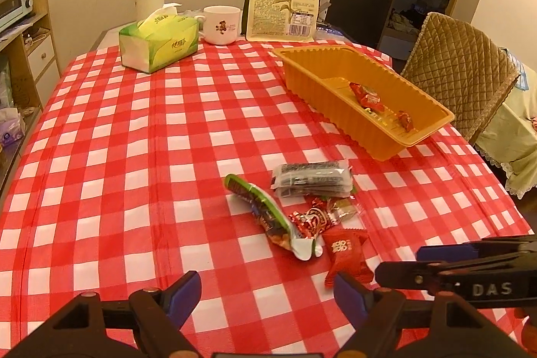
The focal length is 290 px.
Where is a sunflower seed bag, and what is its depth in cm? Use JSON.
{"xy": [285, 0], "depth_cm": 58.0}
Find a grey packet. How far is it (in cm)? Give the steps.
Position in the image: (311, 180)
Opposite edges: (271, 179), (352, 179)
Apparent size = 352 − 271 = 81 px
Real size ≈ 8.8 cm
Depth = focal length × real size ÷ apparent size = 290 × 8.8 ÷ 81 = 31.5 cm
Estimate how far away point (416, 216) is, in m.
0.33
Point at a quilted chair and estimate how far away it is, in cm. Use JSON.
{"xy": [463, 75], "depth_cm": 76.1}
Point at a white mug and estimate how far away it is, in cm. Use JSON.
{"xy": [221, 25], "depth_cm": 53.2}
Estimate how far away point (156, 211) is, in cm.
28.0
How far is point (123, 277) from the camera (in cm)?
23.2
